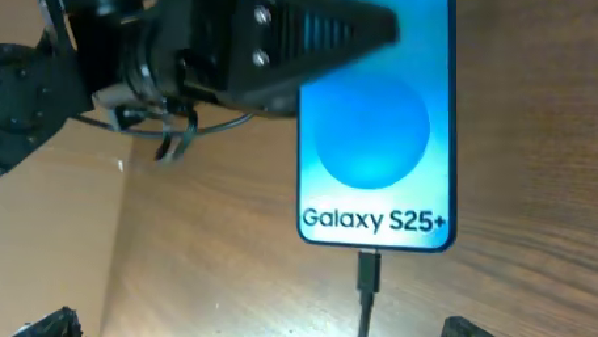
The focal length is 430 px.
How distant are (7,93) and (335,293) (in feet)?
0.886

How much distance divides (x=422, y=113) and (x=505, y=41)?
4.85 inches

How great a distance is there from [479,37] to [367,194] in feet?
0.515

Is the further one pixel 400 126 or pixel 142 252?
pixel 142 252

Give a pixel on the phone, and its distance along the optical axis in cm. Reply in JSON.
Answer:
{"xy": [375, 100], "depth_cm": 20.0}

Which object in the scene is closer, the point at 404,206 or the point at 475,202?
the point at 404,206

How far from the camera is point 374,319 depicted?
0.314 m

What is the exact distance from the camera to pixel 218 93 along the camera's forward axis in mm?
219

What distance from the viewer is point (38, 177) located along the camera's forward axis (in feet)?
2.565

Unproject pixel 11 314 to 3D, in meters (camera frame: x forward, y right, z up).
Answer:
(0.773, -0.560, -0.284)

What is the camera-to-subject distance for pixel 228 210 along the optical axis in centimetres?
50.9

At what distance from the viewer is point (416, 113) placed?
0.191 metres

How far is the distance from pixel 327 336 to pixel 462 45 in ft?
0.794

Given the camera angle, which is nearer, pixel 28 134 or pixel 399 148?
pixel 399 148

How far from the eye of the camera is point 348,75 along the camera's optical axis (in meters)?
0.206

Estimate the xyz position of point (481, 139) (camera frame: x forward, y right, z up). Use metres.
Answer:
(0.275, 0.113, 0.018)

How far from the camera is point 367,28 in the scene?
0.194m

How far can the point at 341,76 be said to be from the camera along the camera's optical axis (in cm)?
20.7
